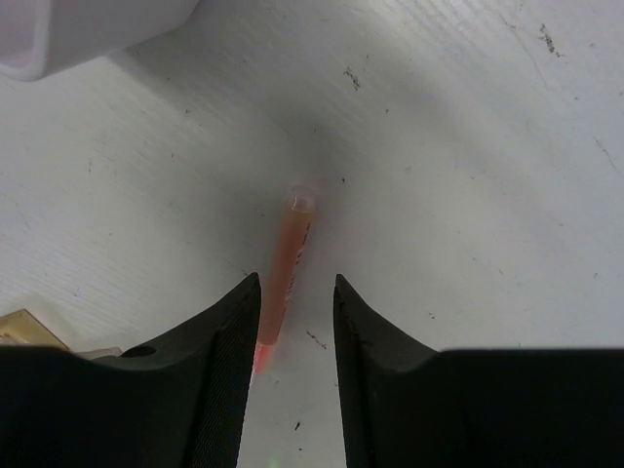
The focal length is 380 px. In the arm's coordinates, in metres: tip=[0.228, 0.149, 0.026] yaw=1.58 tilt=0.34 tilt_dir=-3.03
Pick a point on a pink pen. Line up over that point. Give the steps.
Pink pen: pixel (299, 214)
Spot straight below the gripper: (298, 265)
Error right in the picture ≈ 0.000 m
Error up in the picture ≈ 0.024 m
Picture right, in the arm's axes = (cos(yaw), sin(yaw)) = (cos(1.58), sin(1.58)) = (-0.009, 1.000)
Picture up, in the arm's axes = (-sin(yaw), cos(yaw)) = (-1.000, -0.009)
Move = error right × picture right + error up × picture up = 0.000 × (-0.009, 1.000) + 0.024 × (-1.000, -0.009) = (-0.024, 0.000) m
New position = tip + move = (0.228, 0.149) + (-0.024, 0.000) = (0.204, 0.149) m
Length of the move = √((-0.024)² + 0.000²) = 0.024 m
Already lined up (within 0.02 m)? 0.024 ≥ 0.02, so no
